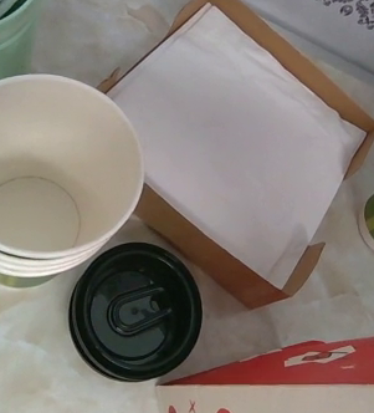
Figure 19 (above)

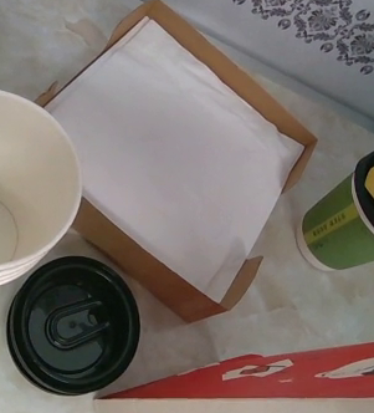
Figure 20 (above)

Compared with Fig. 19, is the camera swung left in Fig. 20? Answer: no
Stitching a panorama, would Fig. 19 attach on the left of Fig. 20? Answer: yes
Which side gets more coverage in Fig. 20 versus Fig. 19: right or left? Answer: right
